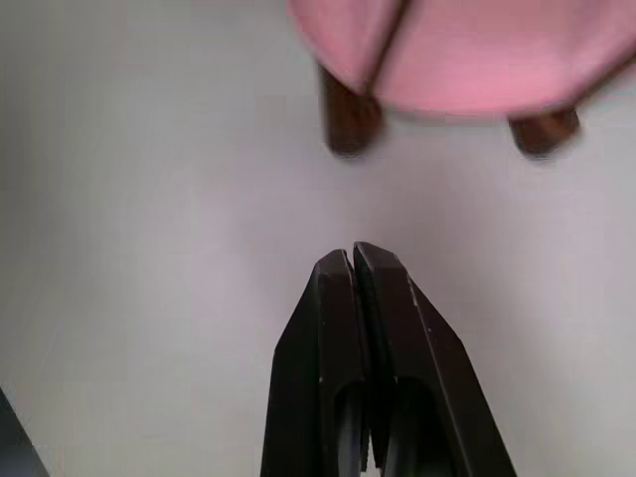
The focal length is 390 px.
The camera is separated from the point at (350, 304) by 3 inches.
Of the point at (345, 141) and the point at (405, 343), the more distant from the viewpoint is the point at (345, 141).
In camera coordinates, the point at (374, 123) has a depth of 7 inches.
